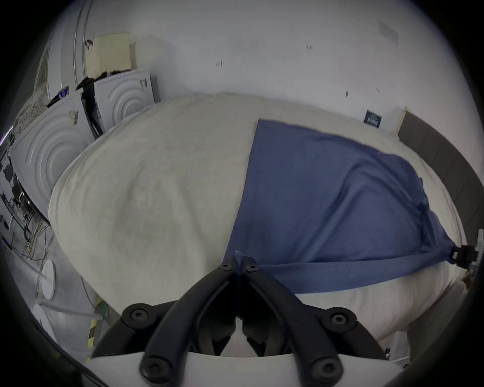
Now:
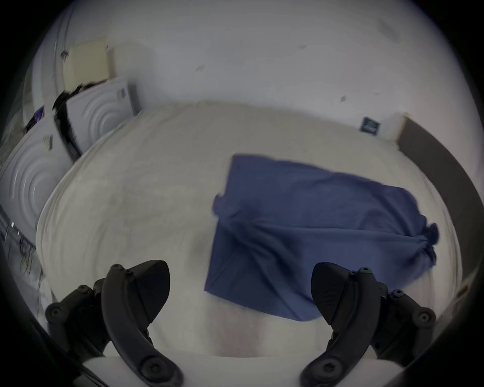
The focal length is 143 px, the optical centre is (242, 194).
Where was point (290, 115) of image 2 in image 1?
[299, 104]
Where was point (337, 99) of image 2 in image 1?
[342, 94]
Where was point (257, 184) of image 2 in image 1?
[277, 135]
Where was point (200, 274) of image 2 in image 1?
[240, 176]
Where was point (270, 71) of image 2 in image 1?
[281, 69]
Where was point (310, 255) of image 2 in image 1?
[322, 172]
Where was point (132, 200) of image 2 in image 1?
[175, 142]
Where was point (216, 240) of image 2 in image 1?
[252, 158]
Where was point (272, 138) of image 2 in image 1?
[285, 115]
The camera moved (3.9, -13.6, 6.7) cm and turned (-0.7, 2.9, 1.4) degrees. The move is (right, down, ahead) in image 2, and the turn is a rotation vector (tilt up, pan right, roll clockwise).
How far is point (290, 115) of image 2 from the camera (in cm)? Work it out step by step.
Match in image 1: (299, 104)
Lens distortion: too large to triangulate
Estimated depth ≈ 62.4 cm
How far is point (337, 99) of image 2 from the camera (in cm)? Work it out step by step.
Match in image 1: (342, 94)
Lens distortion: too large to triangulate
Estimated depth ≈ 68.0 cm
